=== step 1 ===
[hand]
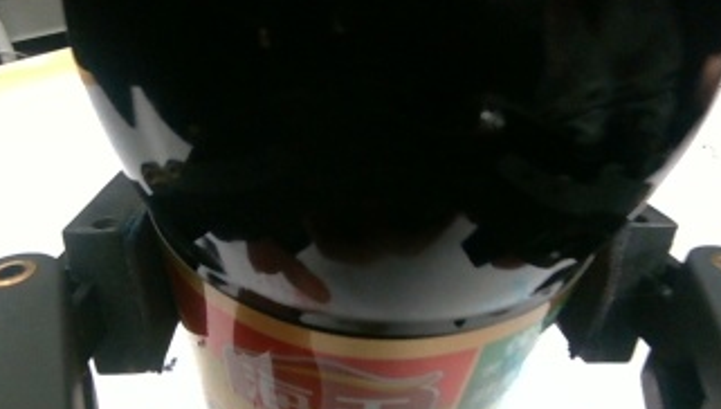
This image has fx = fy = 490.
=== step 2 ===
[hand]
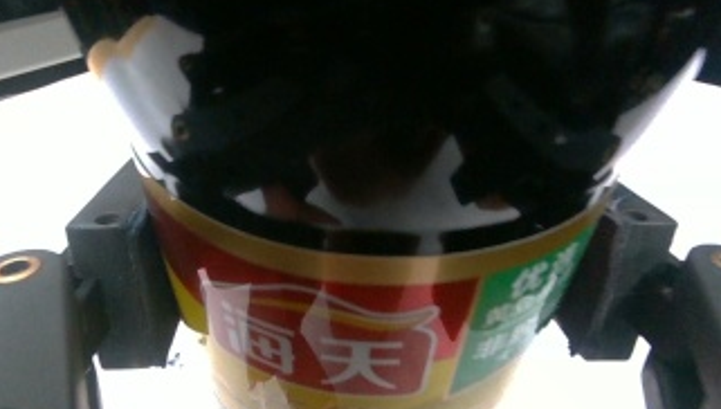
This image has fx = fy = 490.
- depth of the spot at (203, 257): 6.7 cm
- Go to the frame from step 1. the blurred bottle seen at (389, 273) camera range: 6.2 cm
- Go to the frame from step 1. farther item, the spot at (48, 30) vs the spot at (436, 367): the spot at (48, 30)
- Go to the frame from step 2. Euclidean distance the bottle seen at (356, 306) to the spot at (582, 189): 3.2 cm
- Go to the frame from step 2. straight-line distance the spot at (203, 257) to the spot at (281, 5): 3.7 cm
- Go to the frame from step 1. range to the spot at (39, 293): 6.7 cm
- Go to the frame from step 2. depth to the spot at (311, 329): 6.8 cm
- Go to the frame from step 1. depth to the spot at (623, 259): 8.6 cm
